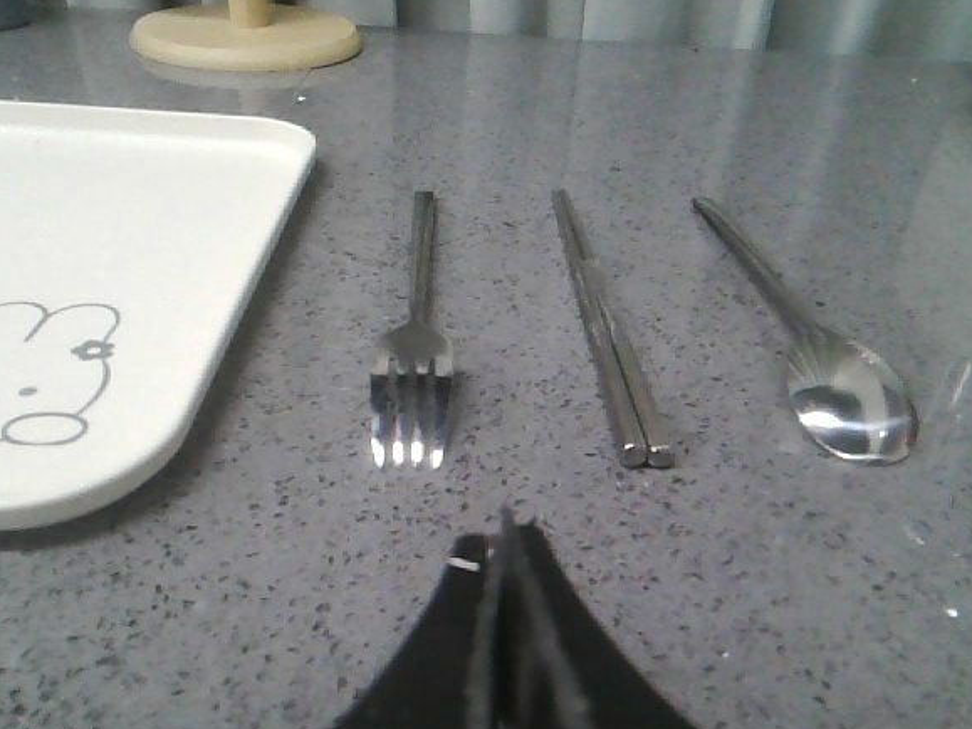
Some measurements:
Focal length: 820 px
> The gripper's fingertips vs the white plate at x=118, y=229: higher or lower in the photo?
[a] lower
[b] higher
a
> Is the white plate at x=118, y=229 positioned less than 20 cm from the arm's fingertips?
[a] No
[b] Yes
a
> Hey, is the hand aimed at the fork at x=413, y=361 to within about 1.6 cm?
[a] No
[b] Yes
a
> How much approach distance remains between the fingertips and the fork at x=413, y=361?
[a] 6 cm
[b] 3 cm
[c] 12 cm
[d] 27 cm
c
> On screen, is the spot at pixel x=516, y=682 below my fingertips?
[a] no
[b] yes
b
